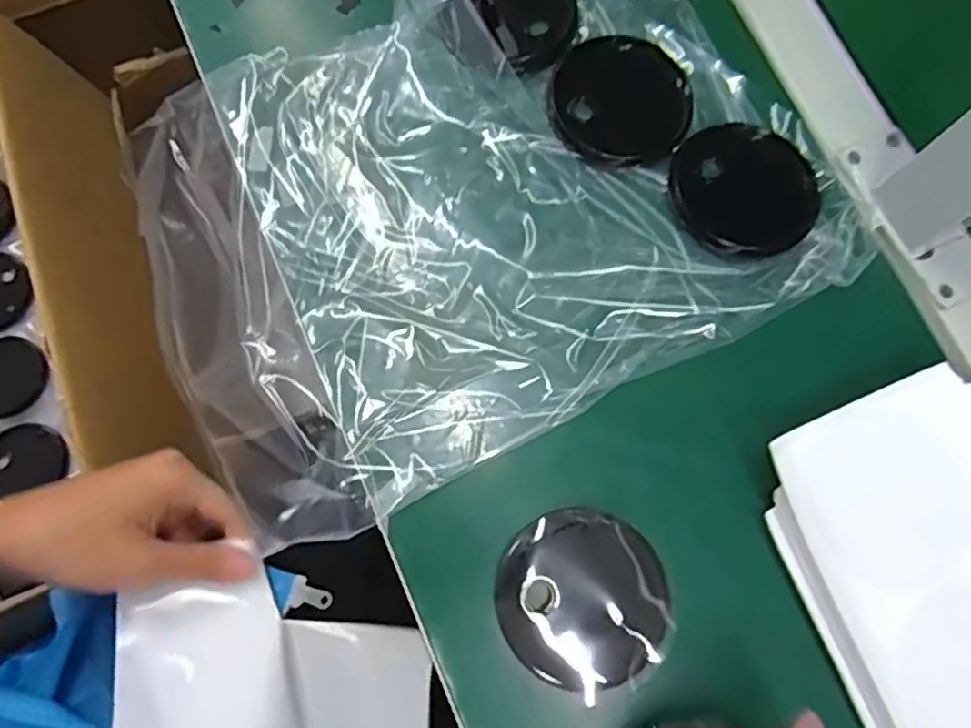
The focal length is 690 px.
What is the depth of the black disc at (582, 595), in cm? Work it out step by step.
Edges: (587, 508), (588, 706)
Physical size ≈ 9.1 cm
Size in pixels = √((588 − 587)² + (706 − 508)²) = 198 px
Depth = focal length × physical size ÷ size in pixels = 690 × 9.1 ÷ 198 = 31.7 cm
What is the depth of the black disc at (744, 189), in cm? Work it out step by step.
Edges: (668, 189), (819, 189)
Physical size ≈ 7.9 cm
Size in pixels = 819 − 668 = 151 px
Depth = focal length × physical size ÷ size in pixels = 690 × 7.9 ÷ 151 = 36.1 cm
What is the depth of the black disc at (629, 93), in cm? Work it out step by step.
Edges: (547, 100), (693, 100)
Physical size ≈ 7.8 cm
Size in pixels = 693 − 547 = 146 px
Depth = focal length × physical size ÷ size in pixels = 690 × 7.8 ÷ 146 = 36.9 cm
